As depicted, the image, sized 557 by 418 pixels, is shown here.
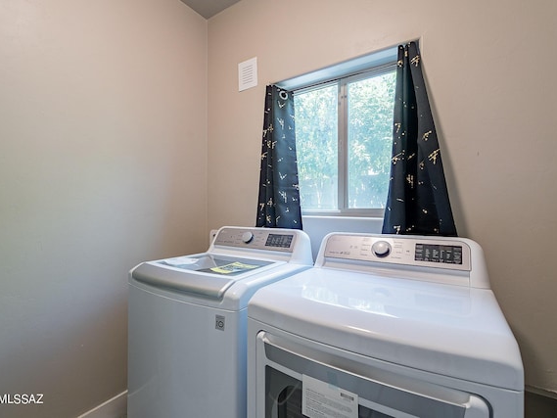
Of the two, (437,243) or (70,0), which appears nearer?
(437,243)

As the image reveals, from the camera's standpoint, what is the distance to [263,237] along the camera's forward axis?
4.95ft

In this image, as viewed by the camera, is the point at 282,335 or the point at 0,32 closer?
the point at 282,335

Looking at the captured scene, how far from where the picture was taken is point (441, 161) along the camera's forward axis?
1257 millimetres

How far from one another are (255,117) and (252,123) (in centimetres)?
5

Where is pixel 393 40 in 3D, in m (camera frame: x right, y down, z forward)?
(0.58, -0.85, 1.38)

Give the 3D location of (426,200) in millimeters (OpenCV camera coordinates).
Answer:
(690, -41, 1276)

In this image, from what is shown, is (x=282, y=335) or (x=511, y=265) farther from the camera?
(x=511, y=265)

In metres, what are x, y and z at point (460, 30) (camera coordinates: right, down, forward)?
(0.81, -0.80, 1.23)

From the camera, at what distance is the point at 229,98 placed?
2029 mm

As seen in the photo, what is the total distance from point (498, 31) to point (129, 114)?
1911 millimetres

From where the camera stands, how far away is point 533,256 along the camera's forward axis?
110cm

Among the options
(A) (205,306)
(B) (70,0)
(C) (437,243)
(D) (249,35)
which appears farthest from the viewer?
(D) (249,35)

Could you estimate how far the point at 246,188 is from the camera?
1956mm

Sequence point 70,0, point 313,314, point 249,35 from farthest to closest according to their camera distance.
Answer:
point 249,35 > point 70,0 > point 313,314

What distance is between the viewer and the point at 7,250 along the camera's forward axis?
46.4 inches

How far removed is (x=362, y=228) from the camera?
4.97 ft

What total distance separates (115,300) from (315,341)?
55.0 inches

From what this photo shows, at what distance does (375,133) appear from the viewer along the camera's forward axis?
1.58 metres

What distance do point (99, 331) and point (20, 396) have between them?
1.25ft

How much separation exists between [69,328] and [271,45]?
2.06 meters

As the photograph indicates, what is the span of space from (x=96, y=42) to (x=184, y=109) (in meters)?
0.63

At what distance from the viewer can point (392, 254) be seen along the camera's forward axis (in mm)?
1131
